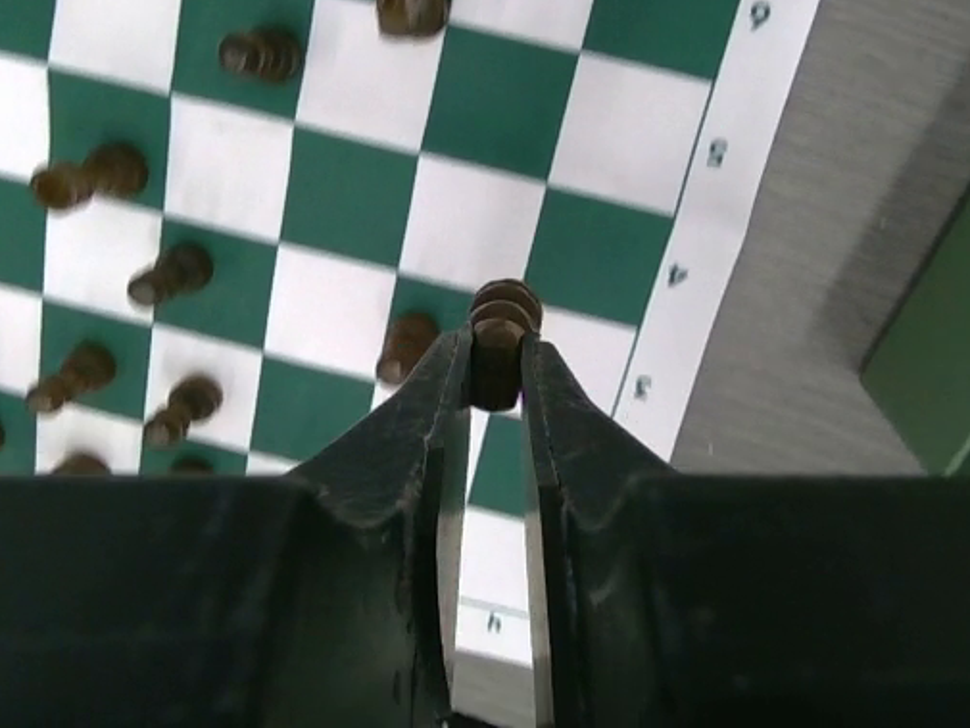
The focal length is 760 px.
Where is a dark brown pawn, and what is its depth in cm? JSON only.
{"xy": [89, 367], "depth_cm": 23.4}
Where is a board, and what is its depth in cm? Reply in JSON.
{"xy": [571, 143], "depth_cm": 20.9}
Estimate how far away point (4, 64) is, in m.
0.217
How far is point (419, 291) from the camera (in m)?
0.226
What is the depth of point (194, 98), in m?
0.215
